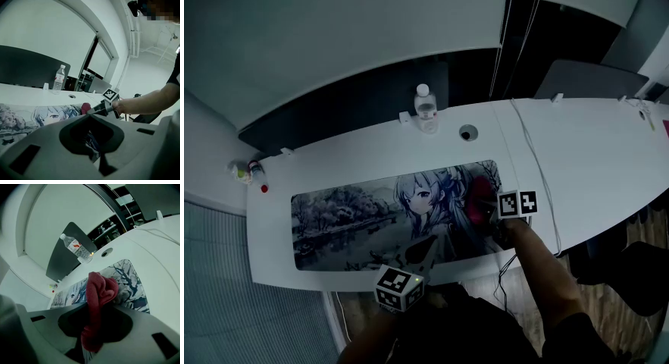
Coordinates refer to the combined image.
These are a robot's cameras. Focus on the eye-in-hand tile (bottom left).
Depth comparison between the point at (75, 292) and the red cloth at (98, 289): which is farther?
point at (75, 292)

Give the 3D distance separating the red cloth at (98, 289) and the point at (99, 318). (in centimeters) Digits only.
5.4

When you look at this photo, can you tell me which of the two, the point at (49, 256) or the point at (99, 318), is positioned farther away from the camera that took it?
point at (49, 256)

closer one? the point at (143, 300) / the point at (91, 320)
point at (143, 300)

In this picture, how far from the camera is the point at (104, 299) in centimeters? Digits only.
9.0

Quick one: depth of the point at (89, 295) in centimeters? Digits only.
9.1

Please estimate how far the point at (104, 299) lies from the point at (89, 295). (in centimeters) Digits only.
3.0

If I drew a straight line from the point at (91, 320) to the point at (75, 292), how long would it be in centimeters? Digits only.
17.0

